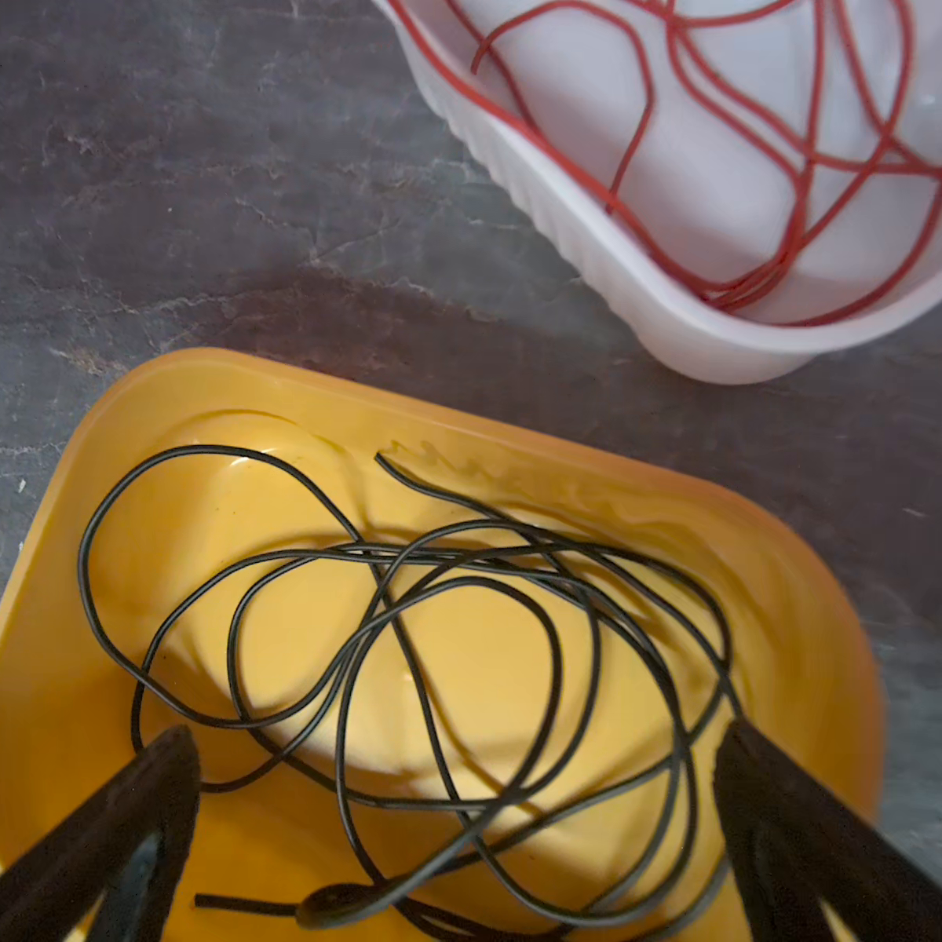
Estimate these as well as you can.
- Tell me how far into the scene the white plastic tub @ x=721, y=348 sits, measured from the camera. Give it in centimetres. Round it.
- Around 15 cm.
- How far must the arm move sideways so the gripper is aligned with the white plastic tub @ x=721, y=348 (centimetres)? Round it.
- Right 8 cm.
- How far does the hand have to reach forward to get level with the yellow tray @ x=203, y=512 (centimetres)? Round it.
- Around 14 cm.
- How much left-right adjustment before the fingers are lined up with the yellow tray @ x=203, y=512 (centimetres)? Round it.
- Left 11 cm.
